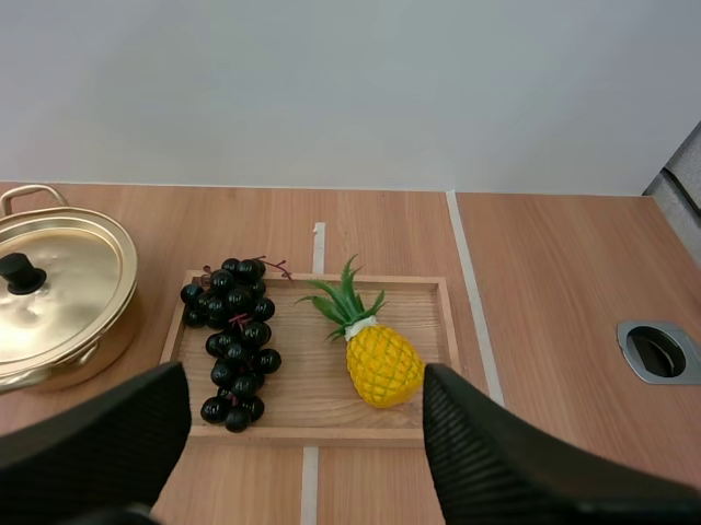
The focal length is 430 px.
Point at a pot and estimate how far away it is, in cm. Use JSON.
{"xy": [69, 301], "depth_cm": 34.1}
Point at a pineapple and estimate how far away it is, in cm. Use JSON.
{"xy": [386, 366], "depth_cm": 32.8}
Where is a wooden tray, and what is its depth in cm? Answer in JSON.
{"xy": [314, 407], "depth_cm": 36.4}
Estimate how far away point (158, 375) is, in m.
0.102
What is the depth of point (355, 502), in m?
0.329
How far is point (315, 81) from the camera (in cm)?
42.2
